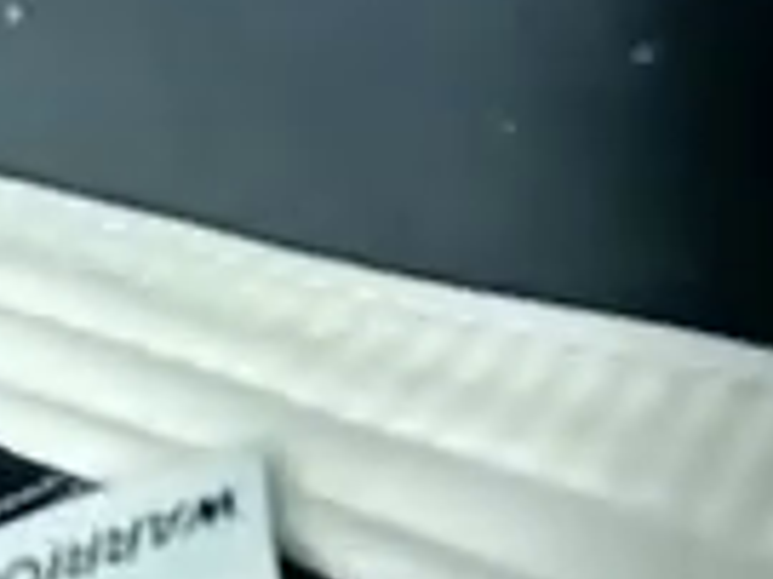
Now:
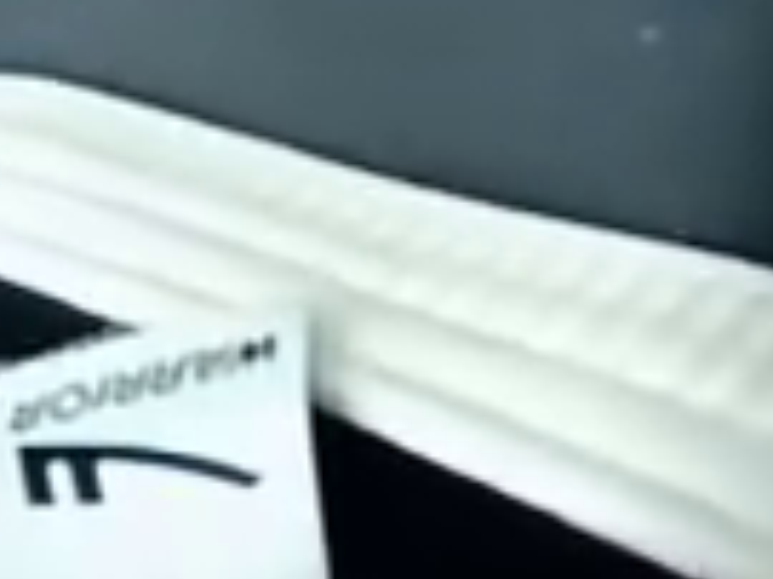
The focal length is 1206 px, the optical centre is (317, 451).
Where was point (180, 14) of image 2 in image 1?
[80, 81]
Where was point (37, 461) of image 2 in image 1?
out of view
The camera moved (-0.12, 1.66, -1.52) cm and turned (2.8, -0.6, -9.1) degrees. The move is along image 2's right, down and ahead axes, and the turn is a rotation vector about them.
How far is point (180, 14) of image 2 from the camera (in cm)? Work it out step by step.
In image 1: (80, 81)
Lens distortion: too large to triangulate
Estimated depth ≈ 14.2 cm
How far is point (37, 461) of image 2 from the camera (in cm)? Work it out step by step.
In image 1: out of view, so can't triangulate
Estimated depth ≈ 13.1 cm
